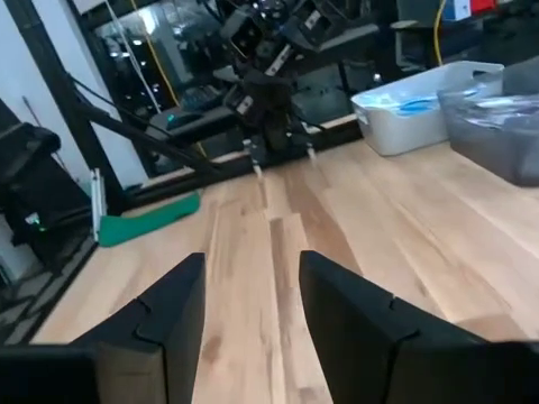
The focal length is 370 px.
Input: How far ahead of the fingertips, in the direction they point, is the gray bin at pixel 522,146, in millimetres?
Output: 278
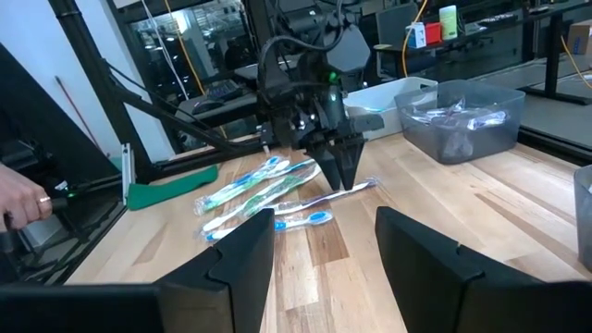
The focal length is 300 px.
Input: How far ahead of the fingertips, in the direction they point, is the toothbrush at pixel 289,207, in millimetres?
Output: 320
